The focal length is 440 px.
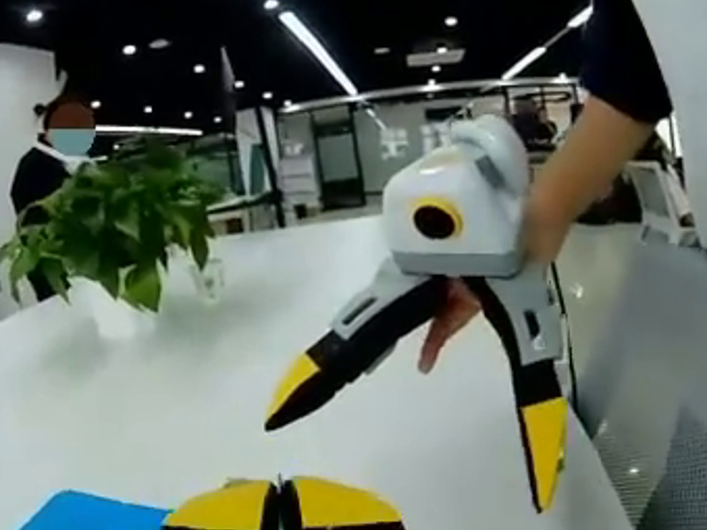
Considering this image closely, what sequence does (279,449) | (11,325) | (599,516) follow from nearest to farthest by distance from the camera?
(599,516), (279,449), (11,325)

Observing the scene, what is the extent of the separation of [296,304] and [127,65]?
450.9 centimetres

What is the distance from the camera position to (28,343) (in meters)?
0.684

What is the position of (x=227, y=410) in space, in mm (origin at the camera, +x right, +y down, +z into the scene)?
(-127, 151, 422)

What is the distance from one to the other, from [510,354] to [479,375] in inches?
9.51

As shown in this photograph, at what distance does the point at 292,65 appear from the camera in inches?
203.63

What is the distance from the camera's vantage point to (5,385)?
0.488 metres

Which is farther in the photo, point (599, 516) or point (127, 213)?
point (127, 213)

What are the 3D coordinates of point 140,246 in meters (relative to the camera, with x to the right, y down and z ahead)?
(-0.313, -0.030, 0.594)

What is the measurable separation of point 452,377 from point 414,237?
0.259 metres

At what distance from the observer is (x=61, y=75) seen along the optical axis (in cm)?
302.2

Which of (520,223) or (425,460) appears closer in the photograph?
(520,223)

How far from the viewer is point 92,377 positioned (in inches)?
20.37

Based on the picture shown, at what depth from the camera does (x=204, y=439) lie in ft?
1.213

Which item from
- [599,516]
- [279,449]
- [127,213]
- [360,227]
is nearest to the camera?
[599,516]

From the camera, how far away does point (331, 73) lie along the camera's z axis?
17.590 ft

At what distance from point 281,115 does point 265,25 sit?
5.047 ft

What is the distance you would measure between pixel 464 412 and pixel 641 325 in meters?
0.180

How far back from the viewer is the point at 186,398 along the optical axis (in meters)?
0.455

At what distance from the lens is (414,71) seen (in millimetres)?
5493

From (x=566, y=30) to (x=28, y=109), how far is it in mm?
6210

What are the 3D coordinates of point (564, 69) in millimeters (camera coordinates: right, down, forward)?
(3080, -2716, 5255)

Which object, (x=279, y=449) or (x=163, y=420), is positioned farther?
(x=163, y=420)
